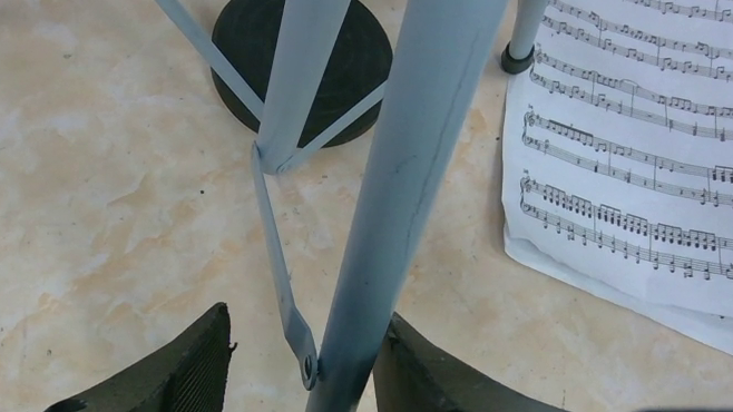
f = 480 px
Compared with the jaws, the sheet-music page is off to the right.
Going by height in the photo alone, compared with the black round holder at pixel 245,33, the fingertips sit lower.
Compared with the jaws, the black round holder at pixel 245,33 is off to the left.
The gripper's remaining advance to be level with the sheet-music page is 8.0 in.
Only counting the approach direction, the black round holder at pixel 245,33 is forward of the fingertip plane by 7.5 in.
